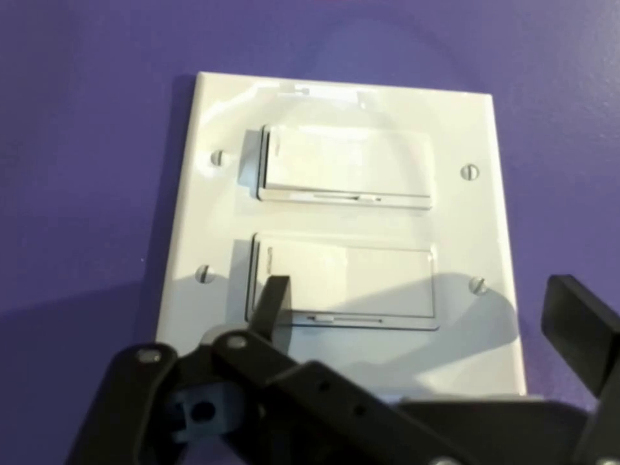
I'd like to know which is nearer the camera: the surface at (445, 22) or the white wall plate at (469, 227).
the white wall plate at (469, 227)

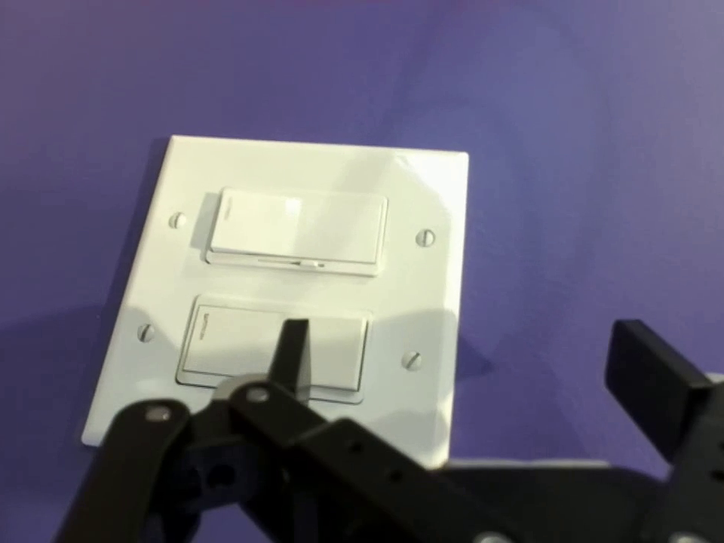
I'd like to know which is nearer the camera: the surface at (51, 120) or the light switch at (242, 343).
the light switch at (242, 343)

